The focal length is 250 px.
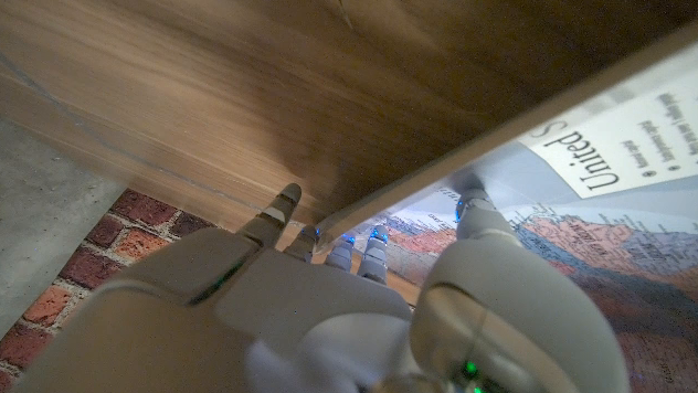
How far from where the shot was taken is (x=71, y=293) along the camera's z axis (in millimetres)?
477

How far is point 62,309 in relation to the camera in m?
0.46

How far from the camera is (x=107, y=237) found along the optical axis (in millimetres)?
535

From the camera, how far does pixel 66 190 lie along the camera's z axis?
51.7 centimetres

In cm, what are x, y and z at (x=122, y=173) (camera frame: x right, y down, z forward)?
(-28.1, -2.5, 31.1)

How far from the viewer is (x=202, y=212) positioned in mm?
319

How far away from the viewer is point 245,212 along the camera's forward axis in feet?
0.83

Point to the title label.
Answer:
[615, 142]

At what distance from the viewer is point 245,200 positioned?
225mm

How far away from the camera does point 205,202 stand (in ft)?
0.91
